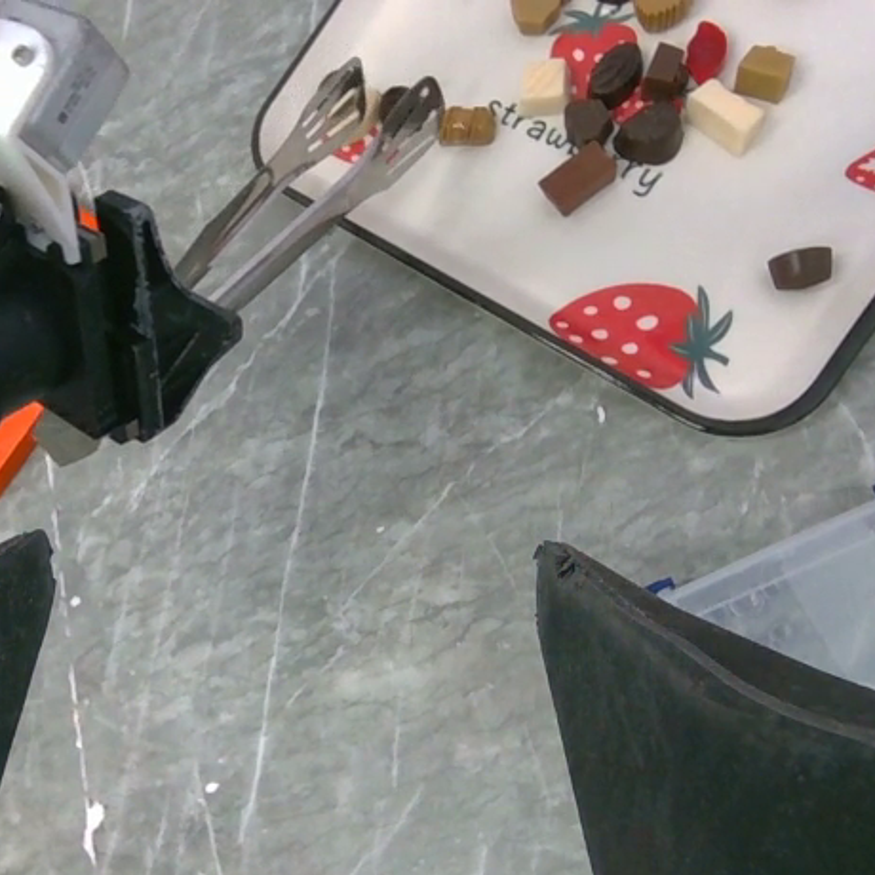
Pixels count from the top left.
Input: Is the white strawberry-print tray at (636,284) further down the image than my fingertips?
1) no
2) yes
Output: 1
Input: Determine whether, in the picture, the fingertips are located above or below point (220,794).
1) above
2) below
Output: 1
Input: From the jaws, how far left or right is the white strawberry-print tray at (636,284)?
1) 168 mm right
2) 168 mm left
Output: 1
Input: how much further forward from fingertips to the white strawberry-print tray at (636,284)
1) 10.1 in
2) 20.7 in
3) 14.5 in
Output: 1
